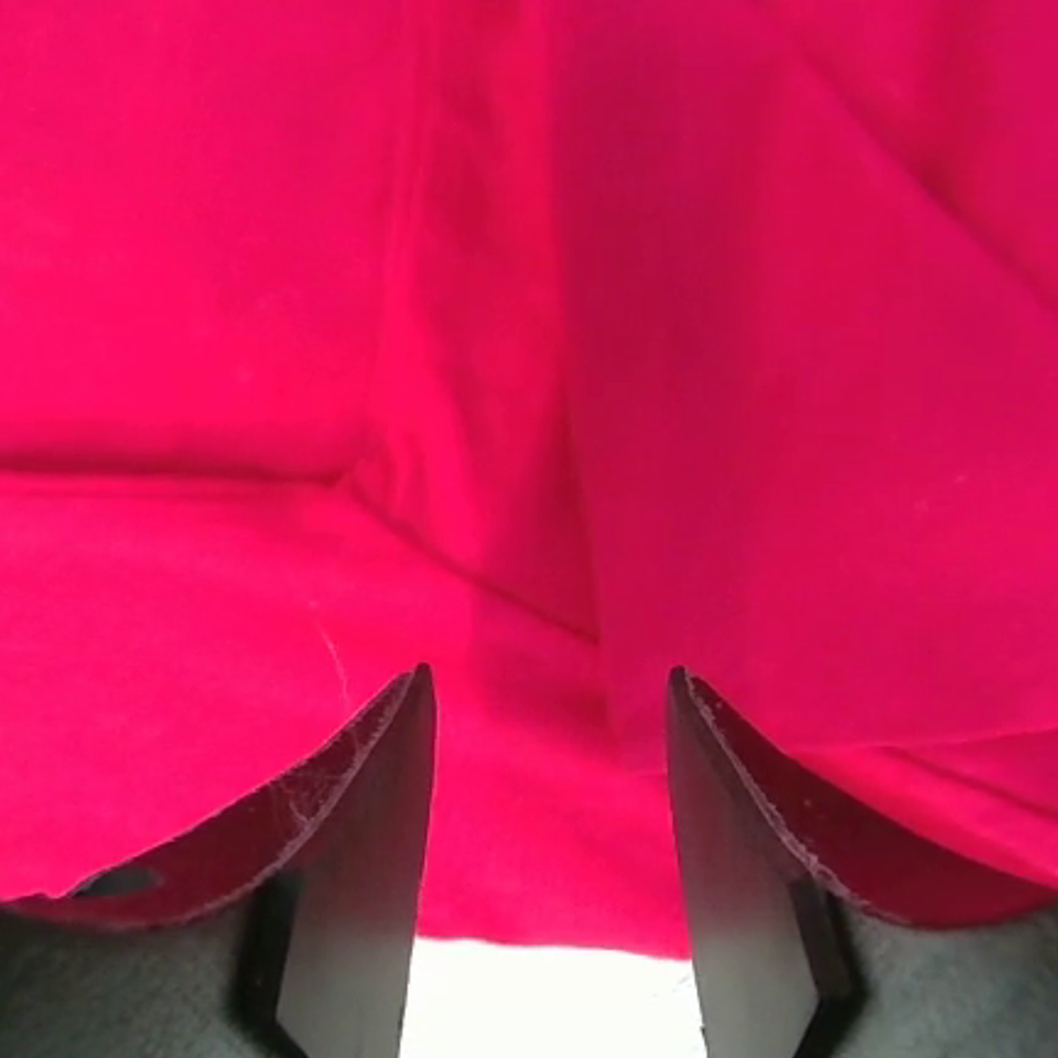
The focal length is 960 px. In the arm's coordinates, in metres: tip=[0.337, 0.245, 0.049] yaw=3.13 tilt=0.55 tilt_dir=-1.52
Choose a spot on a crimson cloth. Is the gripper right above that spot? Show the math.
Crimson cloth: at (850, 347)
Spot straight below the gripper: (555, 626)
Gap right in the image ≈ 0.050 m
Gap up in the image ≈ 0.051 m
Image right, in the arm's axes = (cos(yaw), sin(yaw)) = (cos(3.13), sin(3.13)) = (-1.000, 0.012)
Image up, in the arm's axes = (-sin(yaw), cos(yaw)) = (-0.012, -1.000)
Move = gap right × image right + gap up × image up = 0.050 × (-1.000, 0.012) + 0.051 × (-0.012, -1.000) = (-0.051, -0.050) m
Target = tip + move = (0.337, 0.245) + (-0.051, -0.050) = (0.286, 0.195) m
Distance to move = √((-0.051)² + (-0.050)²) = 0.071 m
Lined up (within 0.02 m)? 0.071 ≥ 0.02, so no
